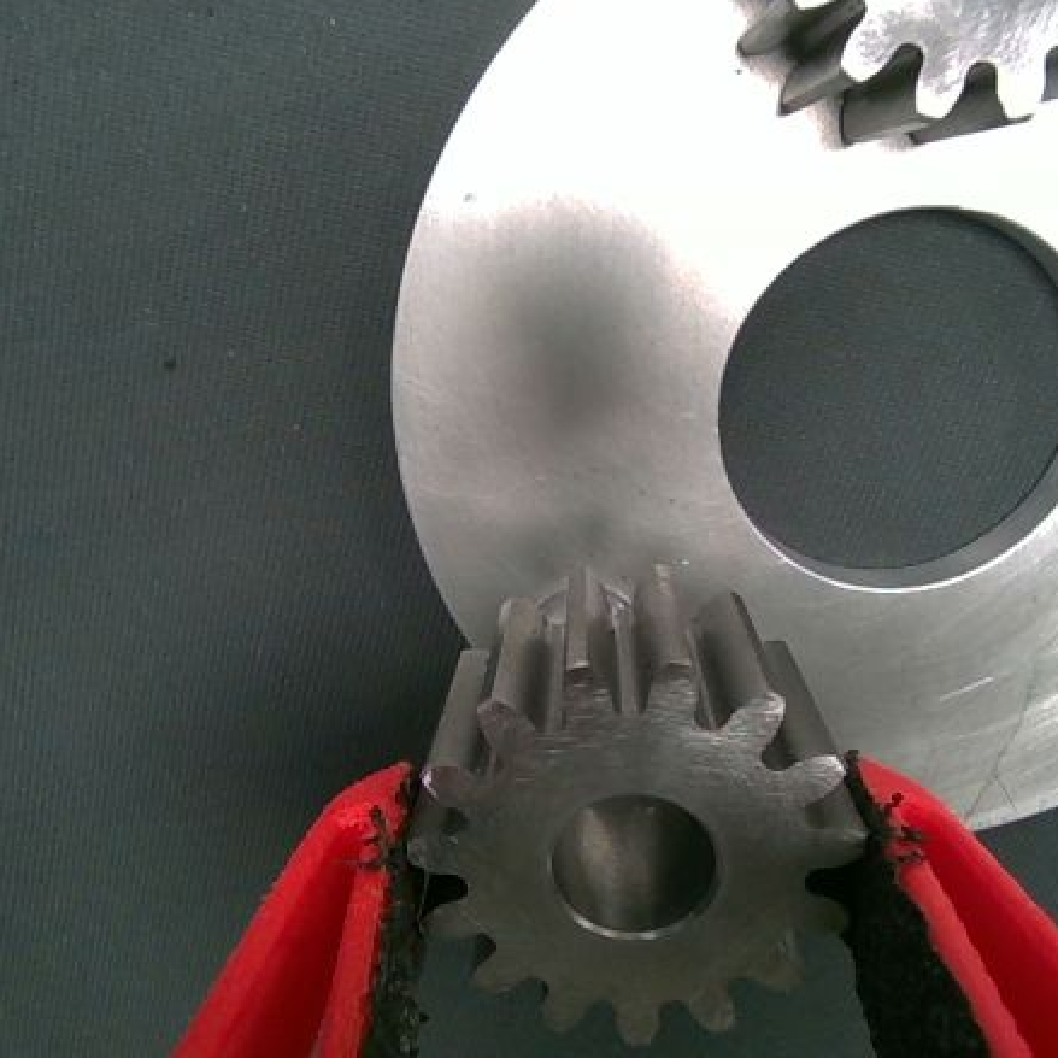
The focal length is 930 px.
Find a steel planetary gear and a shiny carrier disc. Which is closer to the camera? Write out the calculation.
Steel planetary gear: pixel (596, 943), depth: about 8.7 cm
Shiny carrier disc: pixel (560, 343), depth: about 12.1 cm
Depths: 8.7 < 12.1
Answer: steel planetary gear
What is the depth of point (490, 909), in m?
0.086
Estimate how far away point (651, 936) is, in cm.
8.7
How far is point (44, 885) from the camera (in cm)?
16.2
